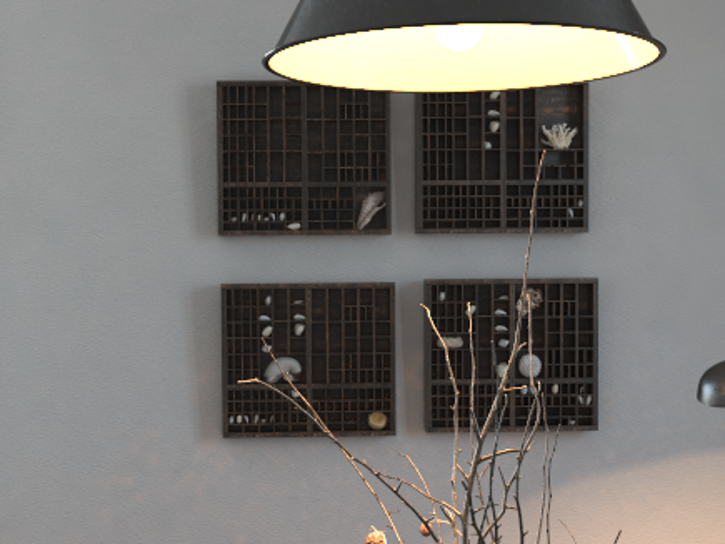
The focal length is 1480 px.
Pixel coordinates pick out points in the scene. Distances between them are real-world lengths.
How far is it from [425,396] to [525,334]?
1.07 ft

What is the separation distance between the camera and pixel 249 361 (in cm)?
400

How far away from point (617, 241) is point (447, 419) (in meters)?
0.68

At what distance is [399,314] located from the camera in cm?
405

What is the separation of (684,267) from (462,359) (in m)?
0.68

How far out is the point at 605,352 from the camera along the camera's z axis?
13.4 ft

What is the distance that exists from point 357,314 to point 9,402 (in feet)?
3.19

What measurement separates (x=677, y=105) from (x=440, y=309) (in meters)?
0.86

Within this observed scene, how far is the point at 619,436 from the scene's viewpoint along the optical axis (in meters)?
4.08

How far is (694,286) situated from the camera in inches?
162

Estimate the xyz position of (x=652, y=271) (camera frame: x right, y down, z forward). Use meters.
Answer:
(0.80, 0.00, 4.10)

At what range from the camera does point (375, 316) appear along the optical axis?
13.2 feet

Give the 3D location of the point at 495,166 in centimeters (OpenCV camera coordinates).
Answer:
(36, -29, 406)

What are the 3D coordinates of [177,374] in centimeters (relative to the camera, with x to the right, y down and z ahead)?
(-50, 28, 400)

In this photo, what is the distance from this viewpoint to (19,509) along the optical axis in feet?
13.0

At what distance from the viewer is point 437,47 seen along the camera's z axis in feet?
6.86

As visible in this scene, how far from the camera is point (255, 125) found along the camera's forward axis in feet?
13.2

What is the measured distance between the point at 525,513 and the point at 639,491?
32 centimetres
